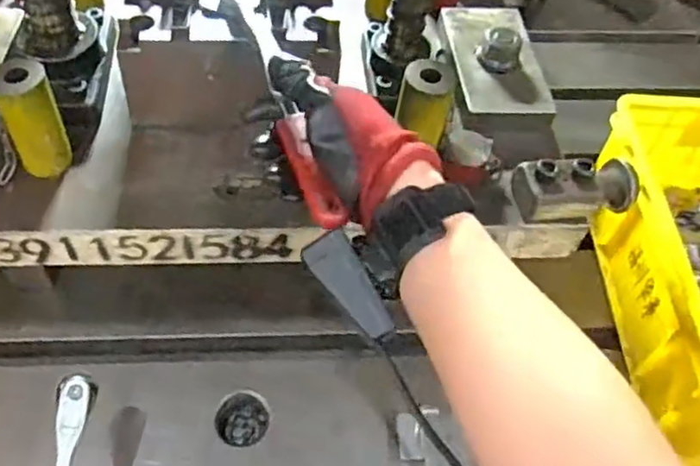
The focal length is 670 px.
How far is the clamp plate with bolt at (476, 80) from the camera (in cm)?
63.8
